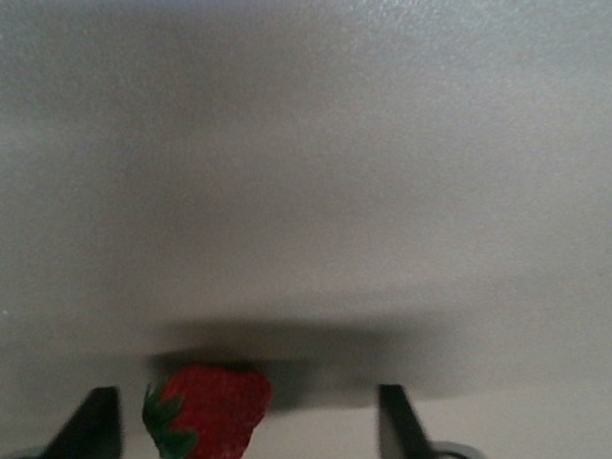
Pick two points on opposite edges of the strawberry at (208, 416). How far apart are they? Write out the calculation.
Real size ≈ 3.6 cm
Edges: (157, 447), (269, 381)
Size in pixels = √((269 − 157)² + (447 − 381)²) = 130 px
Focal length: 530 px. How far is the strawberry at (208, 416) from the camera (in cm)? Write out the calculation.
Depth = focal length × real size ÷ size in pixels = 530 × 3.6 ÷ 130 = 14.7 cm
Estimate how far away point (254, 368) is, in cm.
16.1
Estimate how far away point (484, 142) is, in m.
0.137
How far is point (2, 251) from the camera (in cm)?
14.4
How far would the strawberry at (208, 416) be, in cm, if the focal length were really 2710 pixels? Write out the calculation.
Depth = focal length × real size ÷ size in pixels = 2710 × 3.6 ÷ 130 = 75.0 cm
